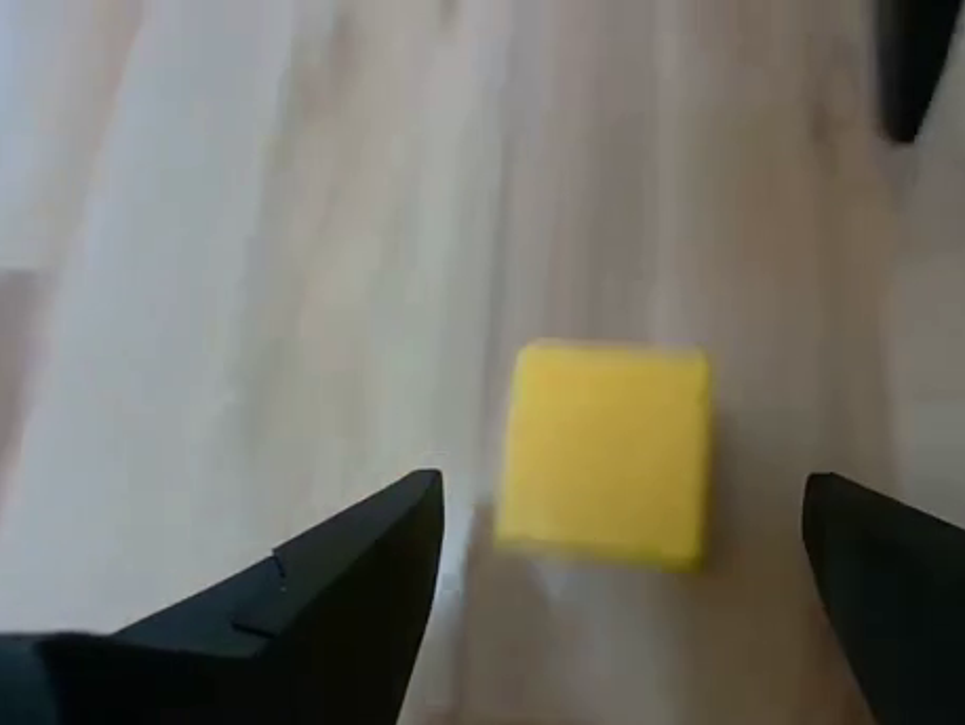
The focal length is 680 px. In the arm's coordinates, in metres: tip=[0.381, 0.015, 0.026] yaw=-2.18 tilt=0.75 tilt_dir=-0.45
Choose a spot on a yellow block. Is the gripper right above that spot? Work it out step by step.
Yellow block: at (607, 452)
Where the gripper would land: (629, 504)
Error right in the picture ~ -0.002 m
Error up in the picture ~ 0.005 m
Picture right, in the arm's axes = (cos(yaw), sin(yaw)) = (cos(-2.18), sin(-2.18)) = (-0.572, -0.820)
Picture up, in the arm's axes = (-sin(yaw), cos(yaw)) = (0.820, -0.572)
Move = error right * picture right + error up * picture up = -0.002 * (-0.572, -0.820) + 0.005 * (0.820, -0.572) = (0.005, -0.001) m
Target = tip + move = (0.381, 0.015) + (0.005, -0.001) = (0.386, 0.014) m
Distance to move = sqrt(0.005**2 + (-0.001)**2) = 0.005 m
Lined up (within 0.02 m)? 0.005 < 0.02, so yes
